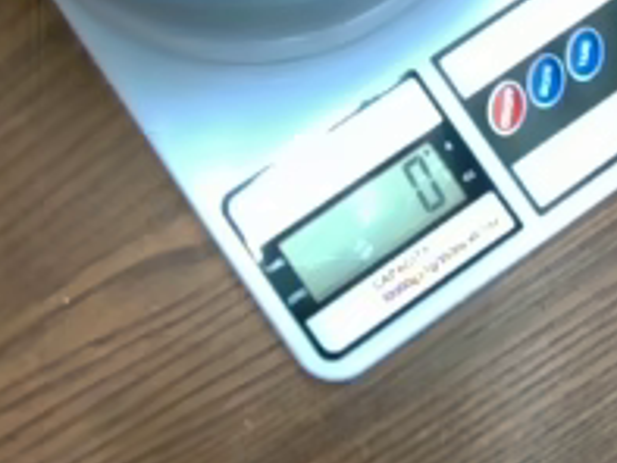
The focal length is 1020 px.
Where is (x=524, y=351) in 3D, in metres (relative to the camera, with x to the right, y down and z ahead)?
(0.065, 0.036, 0.302)

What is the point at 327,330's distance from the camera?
292mm

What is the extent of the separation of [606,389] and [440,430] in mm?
51

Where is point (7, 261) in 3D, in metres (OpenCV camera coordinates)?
(-0.088, 0.008, 0.319)

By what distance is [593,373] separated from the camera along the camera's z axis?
300mm

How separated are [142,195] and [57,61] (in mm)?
51

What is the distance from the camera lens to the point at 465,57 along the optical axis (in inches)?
11.49

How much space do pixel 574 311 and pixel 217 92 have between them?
12.4 centimetres

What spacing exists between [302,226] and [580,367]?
93 mm

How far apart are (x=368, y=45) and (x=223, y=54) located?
0.134 ft

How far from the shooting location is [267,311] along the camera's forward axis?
11.52 inches

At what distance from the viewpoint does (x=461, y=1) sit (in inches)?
11.50

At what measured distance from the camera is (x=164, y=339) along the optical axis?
0.31 metres

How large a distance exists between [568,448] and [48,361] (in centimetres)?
15.4

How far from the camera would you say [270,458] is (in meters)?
0.30

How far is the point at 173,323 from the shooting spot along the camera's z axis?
1.024 ft

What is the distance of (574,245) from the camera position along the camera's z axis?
30.4cm

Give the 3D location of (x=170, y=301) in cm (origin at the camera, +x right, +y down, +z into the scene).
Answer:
(-3.9, 2.0, 31.3)
